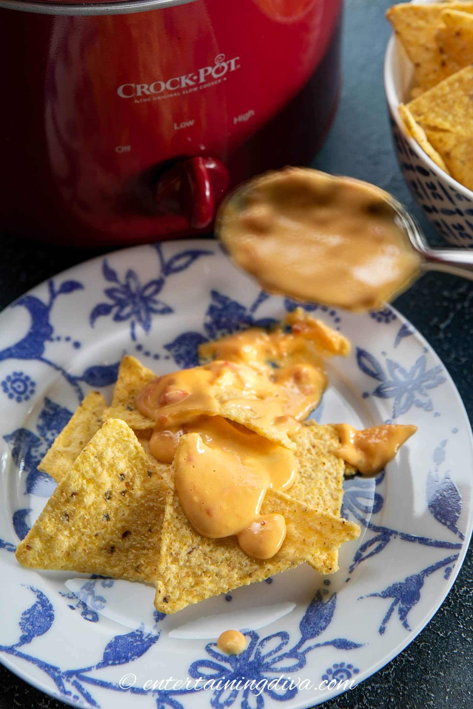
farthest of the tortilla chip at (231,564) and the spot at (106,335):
The spot at (106,335).
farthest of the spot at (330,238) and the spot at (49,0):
The spot at (330,238).
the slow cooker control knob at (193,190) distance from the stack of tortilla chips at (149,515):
12.7 cm.
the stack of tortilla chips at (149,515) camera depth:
43.2 cm.
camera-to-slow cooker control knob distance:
44.6 cm.
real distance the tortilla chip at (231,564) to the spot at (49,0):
20.9 cm.
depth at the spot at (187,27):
40.7 cm.
